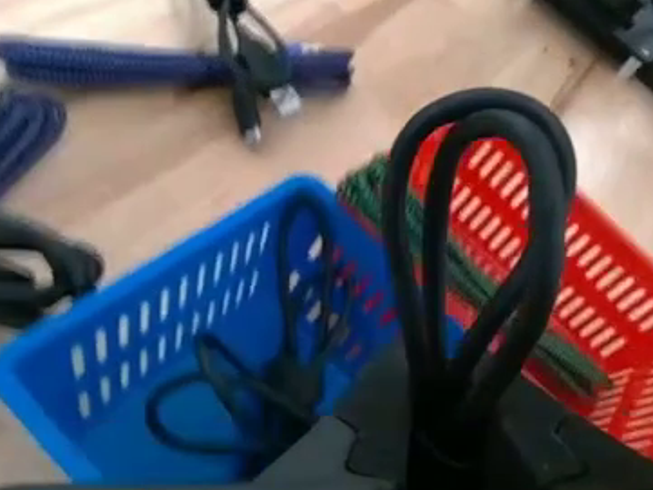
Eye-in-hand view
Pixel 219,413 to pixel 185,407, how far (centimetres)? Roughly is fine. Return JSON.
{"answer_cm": 1}
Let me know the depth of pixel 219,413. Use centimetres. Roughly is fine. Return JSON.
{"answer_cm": 20}
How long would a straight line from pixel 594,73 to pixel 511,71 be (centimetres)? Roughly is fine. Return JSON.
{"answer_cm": 10}
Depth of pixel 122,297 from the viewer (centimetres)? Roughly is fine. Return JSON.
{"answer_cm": 16}
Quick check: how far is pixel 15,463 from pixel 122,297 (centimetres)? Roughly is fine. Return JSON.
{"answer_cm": 7}
